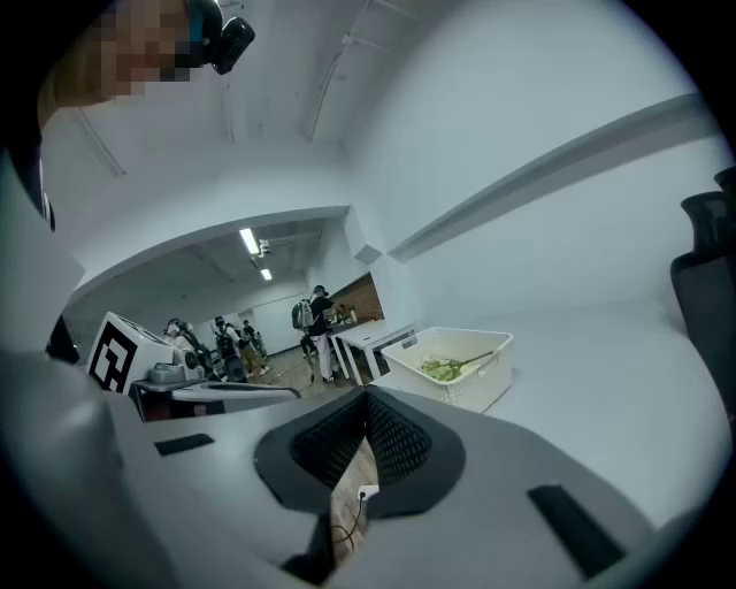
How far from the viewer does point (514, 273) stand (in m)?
0.906

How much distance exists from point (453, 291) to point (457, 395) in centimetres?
122.8

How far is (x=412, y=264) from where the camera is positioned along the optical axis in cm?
172.4

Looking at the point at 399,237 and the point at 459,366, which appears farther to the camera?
the point at 399,237

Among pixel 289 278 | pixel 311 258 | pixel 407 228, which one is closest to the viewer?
pixel 407 228

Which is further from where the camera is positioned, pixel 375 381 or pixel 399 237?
pixel 399 237

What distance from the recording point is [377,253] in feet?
6.032

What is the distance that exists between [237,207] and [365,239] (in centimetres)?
132.1

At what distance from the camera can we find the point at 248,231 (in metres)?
2.585

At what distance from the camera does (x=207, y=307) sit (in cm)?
465.6

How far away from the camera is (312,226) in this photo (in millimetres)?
3645

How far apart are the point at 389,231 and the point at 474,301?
1.018 meters

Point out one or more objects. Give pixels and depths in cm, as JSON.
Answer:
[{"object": "flower", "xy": [451, 368], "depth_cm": 44.1}]

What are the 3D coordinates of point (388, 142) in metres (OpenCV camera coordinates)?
(0.179, -1.403, 1.263)

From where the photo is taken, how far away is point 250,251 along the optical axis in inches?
129.37

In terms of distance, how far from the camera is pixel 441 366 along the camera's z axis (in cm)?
45.8

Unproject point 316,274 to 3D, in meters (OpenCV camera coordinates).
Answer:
(-1.561, -0.685, 5.126)

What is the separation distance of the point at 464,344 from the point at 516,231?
839 millimetres
